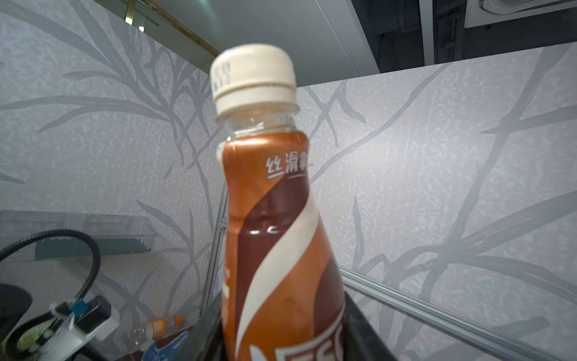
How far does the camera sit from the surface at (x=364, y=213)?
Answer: The surface at (x=364, y=213) sits about 58.0cm away.
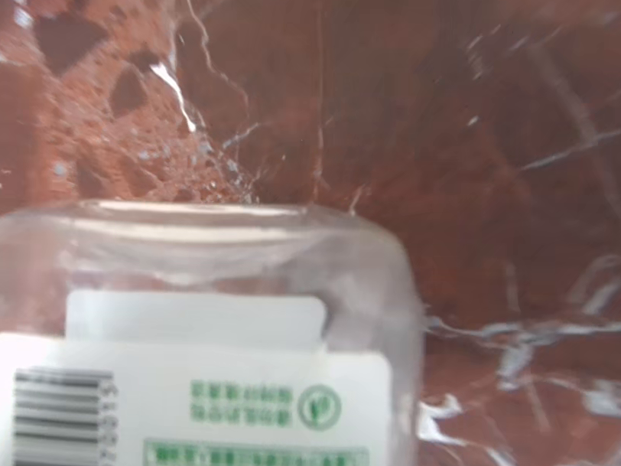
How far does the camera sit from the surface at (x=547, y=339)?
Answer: The surface at (x=547, y=339) sits about 17.4cm away.
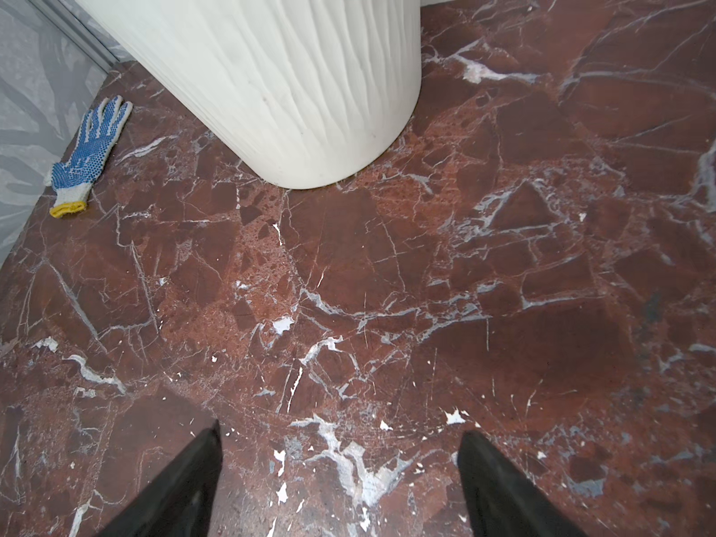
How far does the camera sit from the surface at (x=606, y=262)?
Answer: The surface at (x=606, y=262) sits about 22.2cm away.
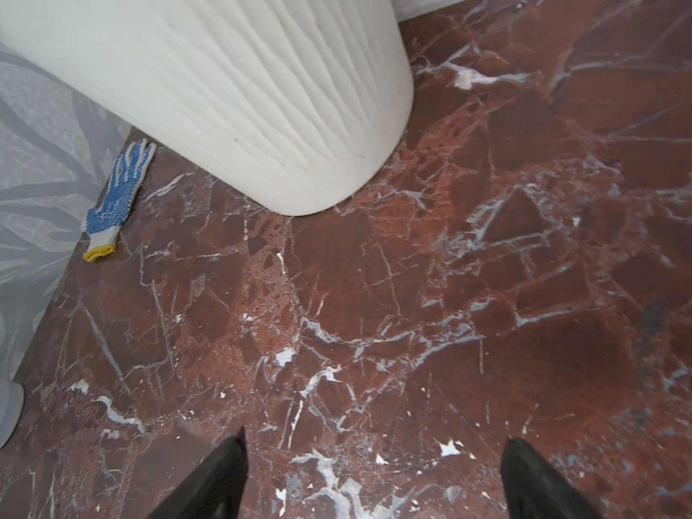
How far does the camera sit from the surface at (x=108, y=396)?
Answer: The surface at (x=108, y=396) sits about 41.0cm away.
